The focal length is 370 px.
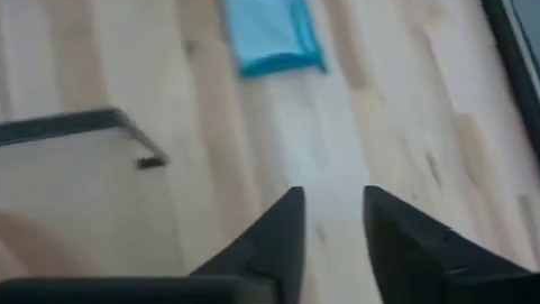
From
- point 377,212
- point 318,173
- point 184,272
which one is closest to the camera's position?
point 377,212

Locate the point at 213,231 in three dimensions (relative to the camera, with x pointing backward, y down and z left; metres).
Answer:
(-0.389, 0.083, 0.057)

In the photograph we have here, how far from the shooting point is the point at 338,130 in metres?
0.42

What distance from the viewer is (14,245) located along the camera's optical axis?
36.9 cm

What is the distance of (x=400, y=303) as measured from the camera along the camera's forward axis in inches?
3.08

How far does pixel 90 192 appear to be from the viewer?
0.38 metres

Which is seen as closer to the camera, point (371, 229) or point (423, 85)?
point (371, 229)

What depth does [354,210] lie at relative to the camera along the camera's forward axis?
0.41 metres

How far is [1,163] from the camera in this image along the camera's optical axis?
1.248ft

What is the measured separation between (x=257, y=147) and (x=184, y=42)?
148mm

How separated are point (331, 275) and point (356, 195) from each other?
0.298ft

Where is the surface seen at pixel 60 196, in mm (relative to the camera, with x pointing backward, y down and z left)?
(-379, 44, 208)

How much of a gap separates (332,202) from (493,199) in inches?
8.06

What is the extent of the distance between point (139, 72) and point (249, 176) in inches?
6.59

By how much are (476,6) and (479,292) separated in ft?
1.77

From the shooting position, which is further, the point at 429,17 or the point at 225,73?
the point at 429,17

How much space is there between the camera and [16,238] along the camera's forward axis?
37.0cm

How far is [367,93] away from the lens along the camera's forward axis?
43.2 centimetres

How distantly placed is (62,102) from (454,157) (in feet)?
1.47

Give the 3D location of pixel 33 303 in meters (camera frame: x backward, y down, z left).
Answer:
(-0.038, 0.015, 0.023)

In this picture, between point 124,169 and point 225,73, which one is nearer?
point 124,169

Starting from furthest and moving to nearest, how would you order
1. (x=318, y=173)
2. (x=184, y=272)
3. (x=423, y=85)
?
(x=423, y=85) > (x=318, y=173) > (x=184, y=272)

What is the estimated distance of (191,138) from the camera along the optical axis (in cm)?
40.2
